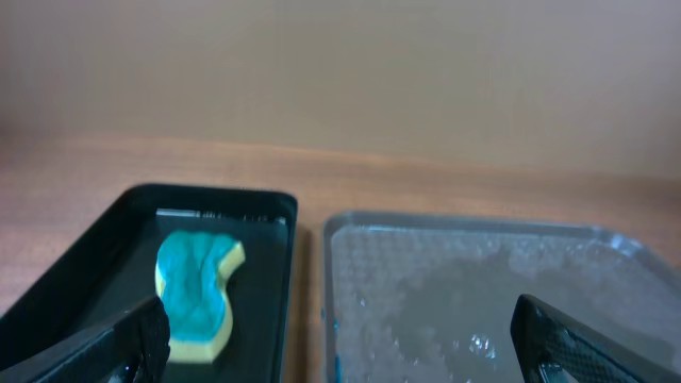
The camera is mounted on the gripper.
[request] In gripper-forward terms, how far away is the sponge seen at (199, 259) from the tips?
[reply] Close to 17.5 centimeters.
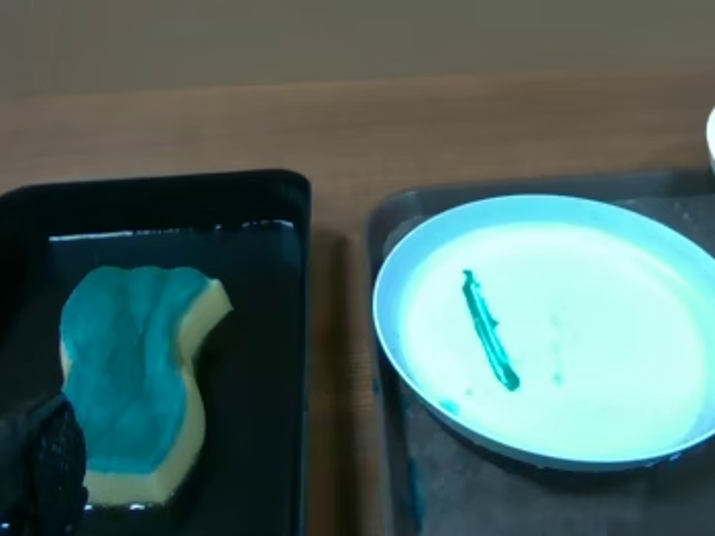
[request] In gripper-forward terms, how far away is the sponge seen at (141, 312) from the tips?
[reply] Close to 18.4 centimeters.
